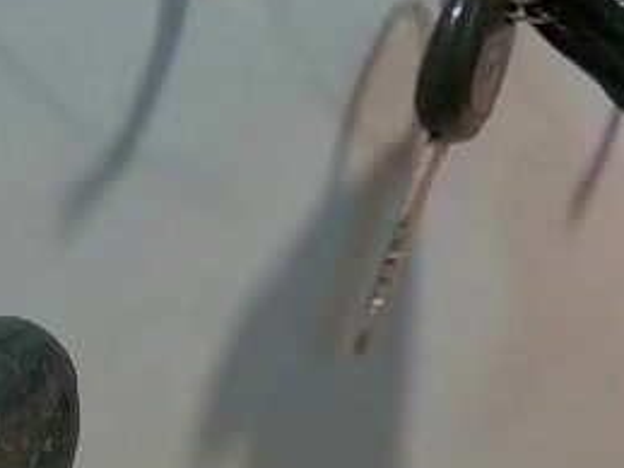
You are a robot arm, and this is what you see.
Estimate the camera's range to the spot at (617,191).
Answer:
25.5 cm.
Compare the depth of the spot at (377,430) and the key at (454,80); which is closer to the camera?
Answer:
The key at (454,80).
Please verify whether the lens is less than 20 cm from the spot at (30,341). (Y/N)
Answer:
Y.
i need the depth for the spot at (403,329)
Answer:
22.6 cm.
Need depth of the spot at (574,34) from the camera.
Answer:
18.5 cm.
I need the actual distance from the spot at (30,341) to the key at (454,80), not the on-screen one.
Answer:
11.8 cm.
